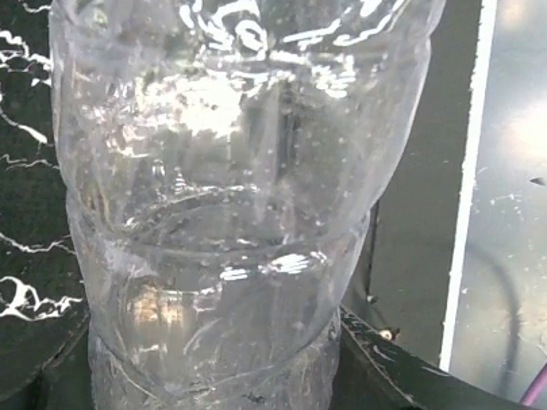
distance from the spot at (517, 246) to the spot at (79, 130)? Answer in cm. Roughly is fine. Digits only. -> 38
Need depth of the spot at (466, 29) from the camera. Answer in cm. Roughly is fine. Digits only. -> 37
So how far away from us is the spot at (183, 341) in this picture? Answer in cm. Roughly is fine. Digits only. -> 9
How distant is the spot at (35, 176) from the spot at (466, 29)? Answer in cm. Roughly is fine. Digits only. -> 30
